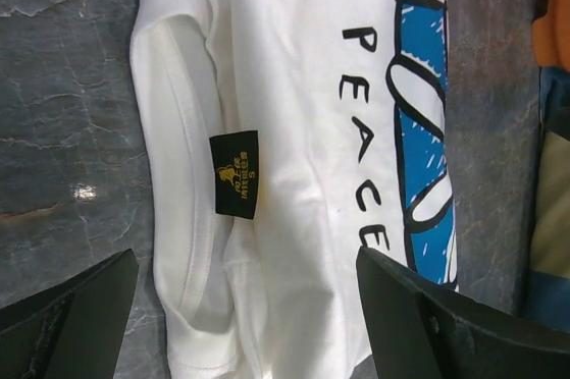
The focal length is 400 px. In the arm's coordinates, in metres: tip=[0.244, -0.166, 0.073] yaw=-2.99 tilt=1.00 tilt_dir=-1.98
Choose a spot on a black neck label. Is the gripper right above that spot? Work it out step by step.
Black neck label: at (236, 152)
Spot straight below the gripper: (166, 239)
Gap right in the picture ≈ 0.022 m
Gap up in the picture ≈ 0.042 m
Picture right, in the arm's axes = (cos(yaw), sin(yaw)) = (cos(-2.99), sin(-2.99)) = (-0.989, -0.151)
Picture up, in the arm's axes = (-sin(yaw), cos(yaw)) = (0.151, -0.989)
Move = gap right · picture right + gap up · picture up = 0.022 · (-0.989, -0.151) + 0.042 · (0.151, -0.989) = (-0.015, -0.045) m
Goal = tip + move = (0.244, -0.166) + (-0.015, -0.045) = (0.229, -0.211) m
Length of the move = √((-0.015)² + (-0.045)²) = 0.047 m
Lined up (within 0.02 m)? 0.047 ≥ 0.02, so no
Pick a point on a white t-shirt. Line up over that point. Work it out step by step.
White t-shirt: at (321, 57)
Spot straight below the gripper: (166, 239)
Gap right in the picture ≈ 0.067 m
Gap up in the picture ≈ 0.091 m
Picture right, in the arm's axes = (cos(yaw), sin(yaw)) = (cos(-2.99), sin(-2.99)) = (-0.989, -0.151)
Picture up, in the arm's axes = (-sin(yaw), cos(yaw)) = (0.151, -0.989)
Move = gap right · picture right + gap up · picture up = 0.067 · (-0.989, -0.151) + 0.091 · (0.151, -0.989) = (-0.053, -0.100) m
Goal = tip + move = (0.244, -0.166) + (-0.053, -0.100) = (0.191, -0.266) m
Length of the move = √((-0.053)² + (-0.100)²) = 0.113 m
Already lined up (within 0.02 m)? 0.113 ≥ 0.02, so no
